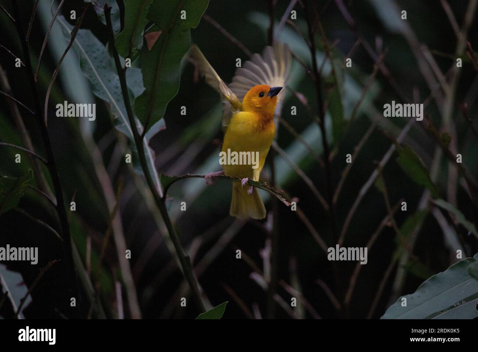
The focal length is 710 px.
nearer to lens (the plant stem seen at (x=147, y=174) / pixel (x=235, y=274)): plant stem seen at (x=147, y=174)
range to the large broad leaf seen at (x=111, y=84) (m): 0.534
estimated depth of the yellow bird (m): 0.597
dist the plant stem seen at (x=147, y=174) to pixel (x=168, y=8) (m): 0.114
depth of pixel (x=168, y=8) (m): 0.484
farther from lens, pixel (x=251, y=241) or pixel (x=52, y=281): pixel (x=251, y=241)
